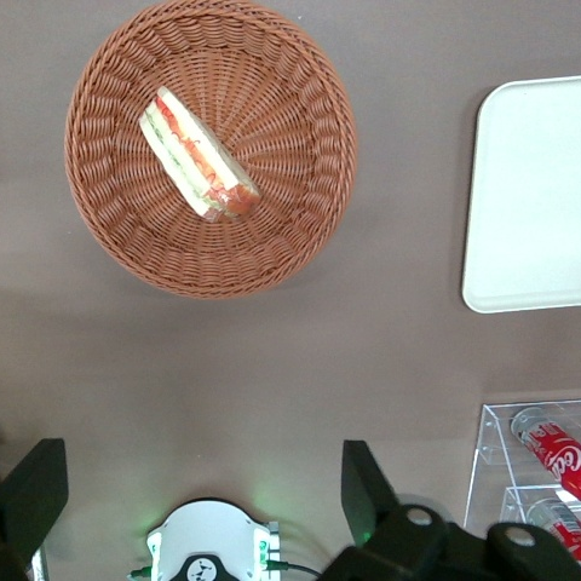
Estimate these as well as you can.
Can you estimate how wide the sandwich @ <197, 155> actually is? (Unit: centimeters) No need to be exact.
That'd be about 5 cm.

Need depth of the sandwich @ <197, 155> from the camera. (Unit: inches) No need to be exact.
Roughly 17 in.

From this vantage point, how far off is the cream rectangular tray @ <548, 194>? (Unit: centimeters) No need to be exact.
54 cm.

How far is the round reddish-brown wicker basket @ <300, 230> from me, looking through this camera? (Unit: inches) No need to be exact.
About 20 in from the camera.

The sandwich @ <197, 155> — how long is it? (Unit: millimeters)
around 144 mm

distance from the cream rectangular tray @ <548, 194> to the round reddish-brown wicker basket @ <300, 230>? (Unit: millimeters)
Just about 294 mm.

